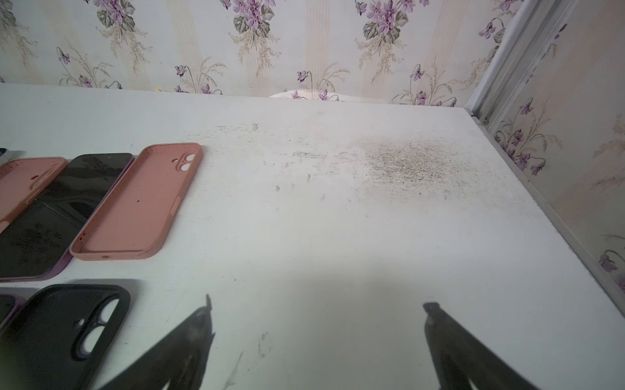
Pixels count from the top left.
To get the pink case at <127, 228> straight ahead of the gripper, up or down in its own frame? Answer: Down
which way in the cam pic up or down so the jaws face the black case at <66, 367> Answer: Down
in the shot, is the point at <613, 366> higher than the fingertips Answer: No
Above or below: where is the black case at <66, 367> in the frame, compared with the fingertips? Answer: Below
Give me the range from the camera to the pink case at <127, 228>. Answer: 21.5 centimeters
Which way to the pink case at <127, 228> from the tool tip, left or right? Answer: Left
